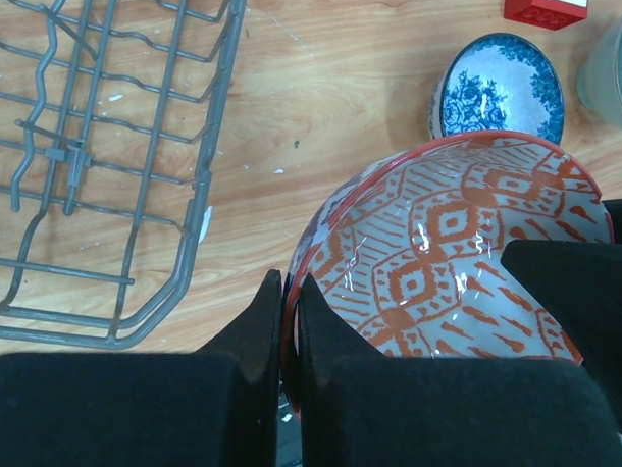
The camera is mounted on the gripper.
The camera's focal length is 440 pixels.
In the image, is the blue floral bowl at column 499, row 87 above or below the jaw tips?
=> above
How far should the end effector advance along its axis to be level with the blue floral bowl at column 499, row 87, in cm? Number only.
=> 25.1
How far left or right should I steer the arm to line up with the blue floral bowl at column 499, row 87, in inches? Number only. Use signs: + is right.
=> 6.8
